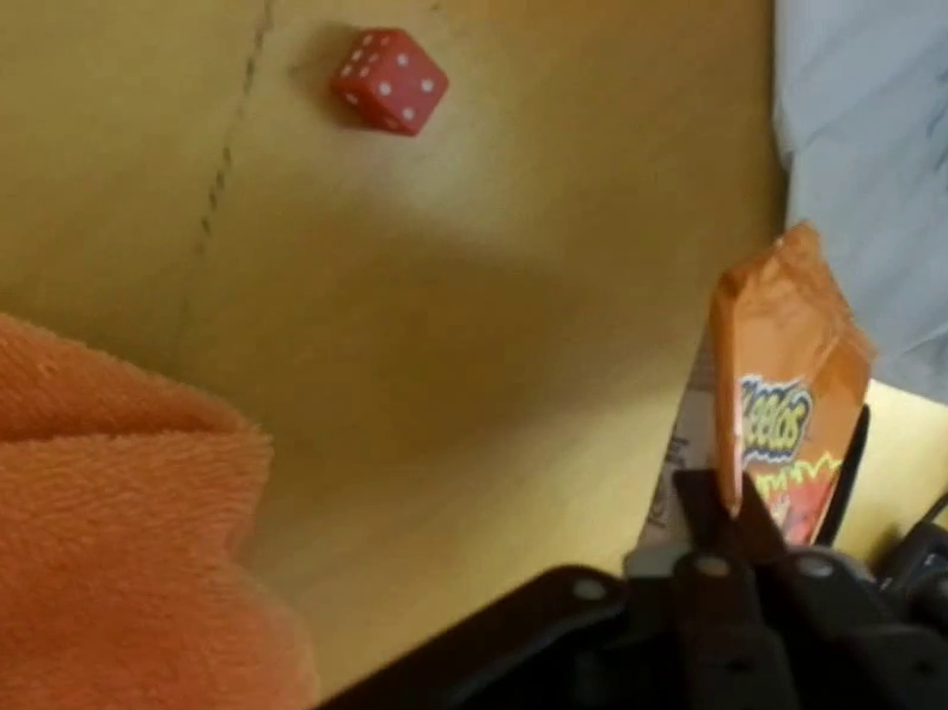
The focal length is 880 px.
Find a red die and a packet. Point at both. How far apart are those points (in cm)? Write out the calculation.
Red die: at (391, 81), depth ≈ 17.5 cm
Packet: at (768, 414), depth ≈ 16.4 cm
Gap in the image plane ≈ 9.8 cm
Depth gap = 17.5 - 16.4 = 1.1 cm
Distance = √(gap in the image plane² + depth gap²) = √(9.8² + 1.1²) = 9.9 cm
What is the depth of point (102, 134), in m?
0.156
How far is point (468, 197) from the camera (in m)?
0.212
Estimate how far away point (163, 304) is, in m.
0.172
